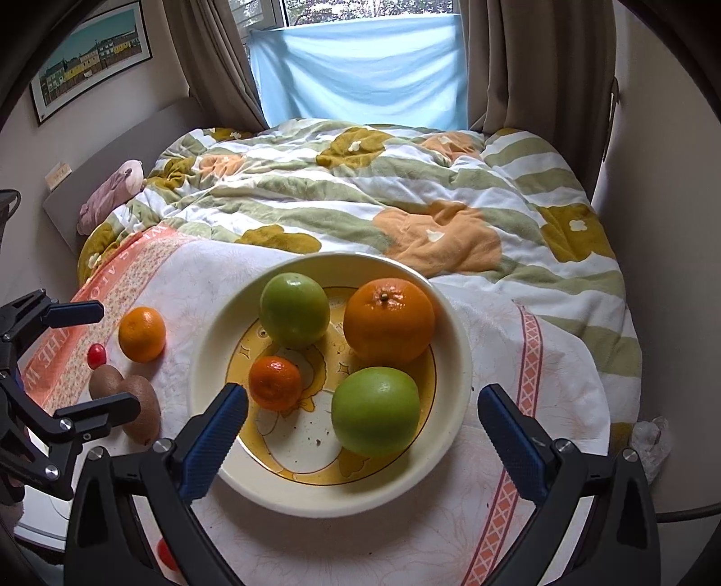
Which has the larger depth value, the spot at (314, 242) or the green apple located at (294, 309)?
the spot at (314, 242)
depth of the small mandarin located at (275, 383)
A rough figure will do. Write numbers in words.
six inches
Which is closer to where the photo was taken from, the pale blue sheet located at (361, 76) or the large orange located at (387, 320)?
the large orange
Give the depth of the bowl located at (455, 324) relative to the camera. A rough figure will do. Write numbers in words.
seven inches
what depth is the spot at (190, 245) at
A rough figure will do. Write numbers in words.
fourteen inches
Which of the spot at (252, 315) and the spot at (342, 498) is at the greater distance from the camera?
the spot at (252, 315)
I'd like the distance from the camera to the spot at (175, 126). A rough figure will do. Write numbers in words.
forty inches
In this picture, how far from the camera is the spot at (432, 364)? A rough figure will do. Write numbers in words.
seven inches
